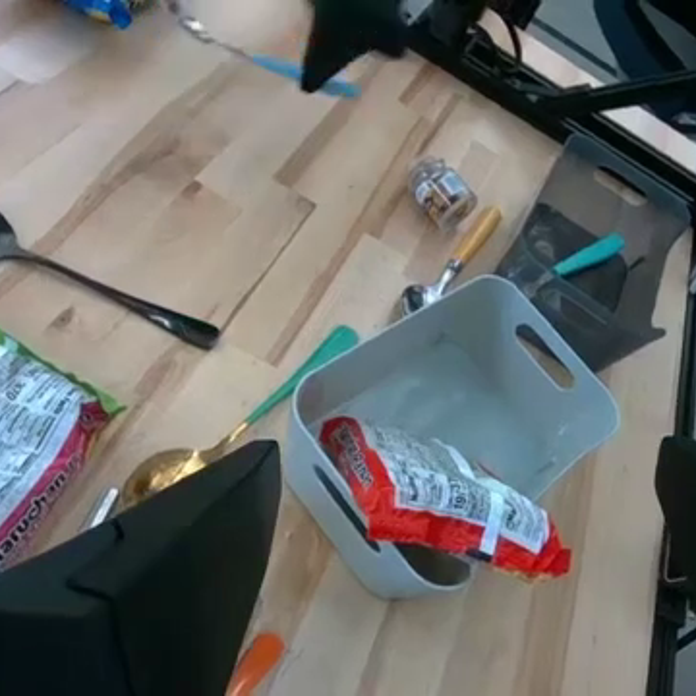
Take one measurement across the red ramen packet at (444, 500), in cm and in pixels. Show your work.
Real span ≈ 11.4 cm
Opposite edges: (344, 474), (555, 529)
Span in pixels = √((555 - 344)² + (529 - 474)²) = 218 px
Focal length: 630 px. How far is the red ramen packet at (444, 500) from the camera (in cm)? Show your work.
Depth = focal length × real span / span in pixels = 630 × 11.4 / 218 = 32.9 cm
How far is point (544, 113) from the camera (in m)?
0.684
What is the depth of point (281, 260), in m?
0.472
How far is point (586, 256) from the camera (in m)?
0.602
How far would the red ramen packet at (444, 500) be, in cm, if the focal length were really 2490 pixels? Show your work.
Depth = focal length × real span / span in pixels = 2490 × 11.4 / 218 = 130.2 cm
